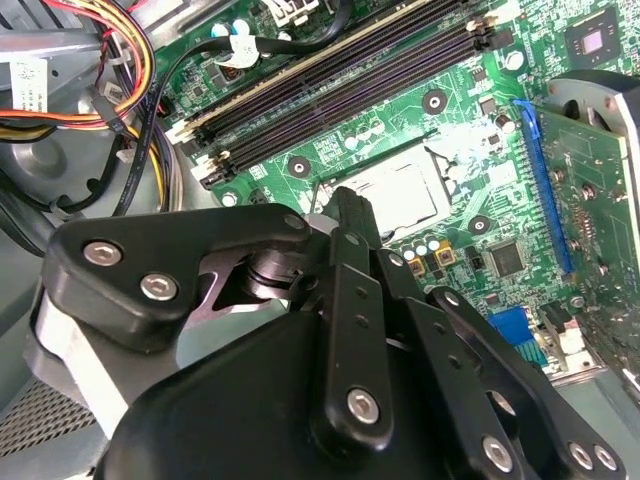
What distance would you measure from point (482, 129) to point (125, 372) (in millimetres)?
191

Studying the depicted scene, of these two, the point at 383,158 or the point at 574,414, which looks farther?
the point at 383,158

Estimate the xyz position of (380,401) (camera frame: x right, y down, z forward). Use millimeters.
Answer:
(10, 27, 66)

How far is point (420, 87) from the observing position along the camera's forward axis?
191 millimetres

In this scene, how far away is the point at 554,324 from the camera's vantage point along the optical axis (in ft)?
0.774

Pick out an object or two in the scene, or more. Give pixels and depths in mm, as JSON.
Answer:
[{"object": "cpu", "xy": [401, 195], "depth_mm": 211}]

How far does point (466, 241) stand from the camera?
0.755 feet

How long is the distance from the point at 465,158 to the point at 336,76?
0.259ft

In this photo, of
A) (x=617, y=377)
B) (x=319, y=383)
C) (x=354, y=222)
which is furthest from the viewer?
(x=617, y=377)

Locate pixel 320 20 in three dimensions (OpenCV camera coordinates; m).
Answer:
(0.001, -0.098, 0.176)

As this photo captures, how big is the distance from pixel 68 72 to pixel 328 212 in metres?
0.156

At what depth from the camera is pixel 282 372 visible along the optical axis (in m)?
0.071

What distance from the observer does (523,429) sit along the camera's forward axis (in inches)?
3.51

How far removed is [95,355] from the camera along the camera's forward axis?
6.8cm

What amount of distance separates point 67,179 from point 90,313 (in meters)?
0.200

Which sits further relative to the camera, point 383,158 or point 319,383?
point 383,158

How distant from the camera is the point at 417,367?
8.5cm

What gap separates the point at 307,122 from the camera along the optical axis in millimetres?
196
